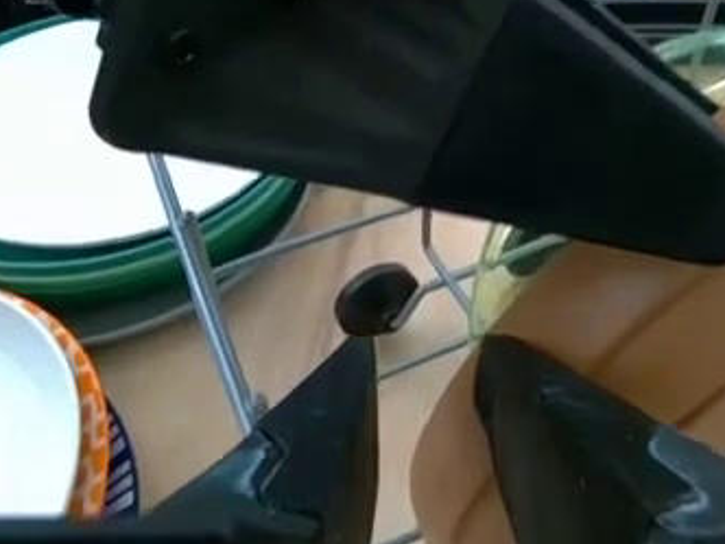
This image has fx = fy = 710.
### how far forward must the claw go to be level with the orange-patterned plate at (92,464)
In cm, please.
13.4 centimetres

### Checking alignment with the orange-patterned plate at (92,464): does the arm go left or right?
left

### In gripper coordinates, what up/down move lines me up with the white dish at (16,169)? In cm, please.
3.8 centimetres down

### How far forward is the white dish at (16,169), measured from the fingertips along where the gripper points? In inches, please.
11.6 inches

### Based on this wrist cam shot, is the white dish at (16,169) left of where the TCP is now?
yes

